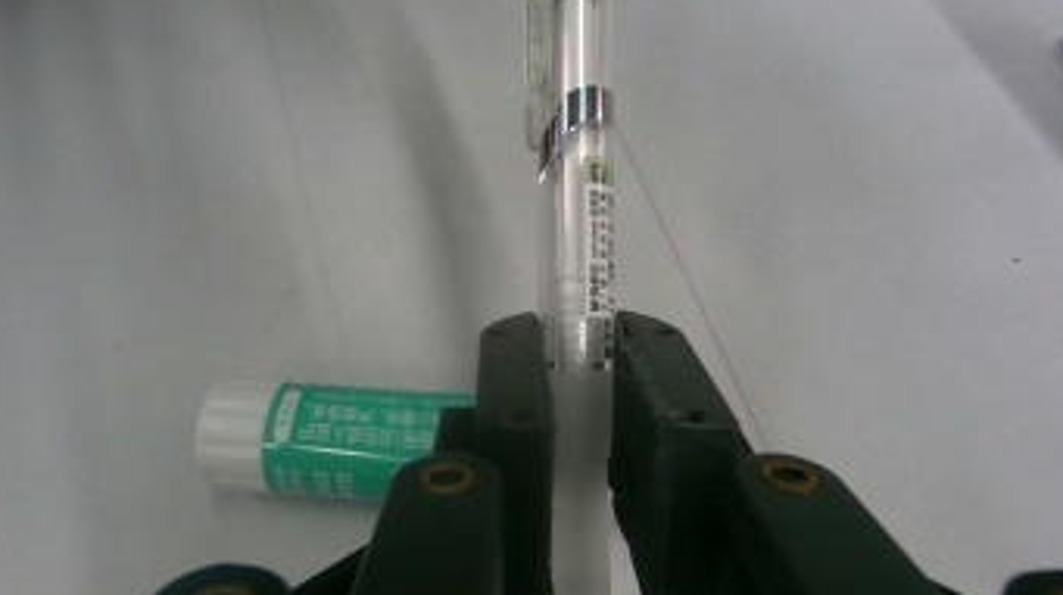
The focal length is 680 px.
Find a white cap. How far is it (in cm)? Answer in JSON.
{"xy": [235, 409], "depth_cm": 14.4}
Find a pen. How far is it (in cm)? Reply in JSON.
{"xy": [584, 263], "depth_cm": 8.9}
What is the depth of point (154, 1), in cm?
22.2
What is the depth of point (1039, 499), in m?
0.158
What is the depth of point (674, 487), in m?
0.072
